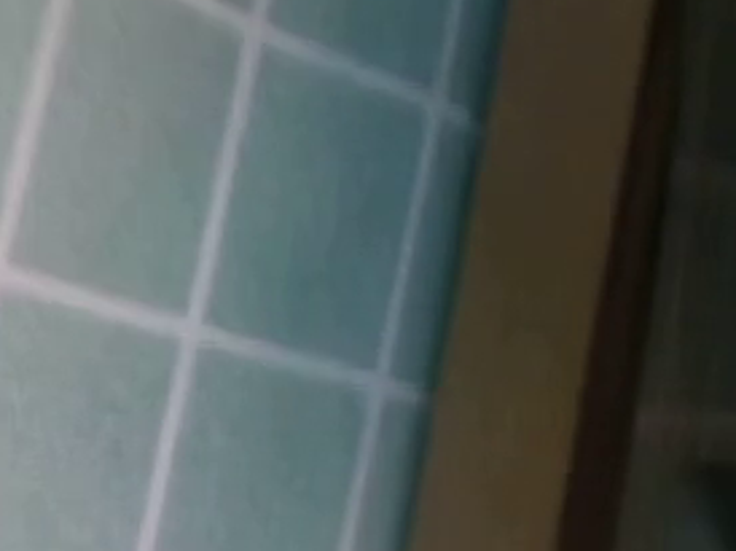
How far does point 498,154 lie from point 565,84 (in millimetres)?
17

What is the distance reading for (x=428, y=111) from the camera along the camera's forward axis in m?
0.307

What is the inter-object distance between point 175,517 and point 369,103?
0.083 meters

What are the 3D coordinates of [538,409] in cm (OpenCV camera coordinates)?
(2.9, 2.3, 28.7)

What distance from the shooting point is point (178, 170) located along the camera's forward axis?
0.262 metres

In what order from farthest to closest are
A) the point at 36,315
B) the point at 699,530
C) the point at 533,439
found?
1. the point at 533,439
2. the point at 36,315
3. the point at 699,530

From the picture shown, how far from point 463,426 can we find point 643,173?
2.15 inches

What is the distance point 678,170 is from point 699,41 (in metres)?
0.022

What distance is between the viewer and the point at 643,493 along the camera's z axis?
276mm

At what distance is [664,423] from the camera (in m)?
0.276

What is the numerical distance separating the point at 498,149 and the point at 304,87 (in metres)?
0.041

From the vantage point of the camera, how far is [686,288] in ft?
0.916

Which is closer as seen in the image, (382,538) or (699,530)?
(699,530)

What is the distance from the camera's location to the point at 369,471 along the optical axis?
299 mm

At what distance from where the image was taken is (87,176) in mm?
249

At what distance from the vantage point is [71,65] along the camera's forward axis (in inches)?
9.65

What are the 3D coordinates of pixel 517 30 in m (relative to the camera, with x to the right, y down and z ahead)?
(0.027, -0.045, 0.308)

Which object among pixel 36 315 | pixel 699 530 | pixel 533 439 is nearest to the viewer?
pixel 699 530

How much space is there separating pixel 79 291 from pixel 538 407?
0.282ft

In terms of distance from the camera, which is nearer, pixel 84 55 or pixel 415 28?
pixel 84 55

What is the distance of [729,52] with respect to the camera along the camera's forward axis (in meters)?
0.282

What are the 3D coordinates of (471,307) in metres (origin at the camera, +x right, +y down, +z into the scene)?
(0.019, 0.006, 0.301)
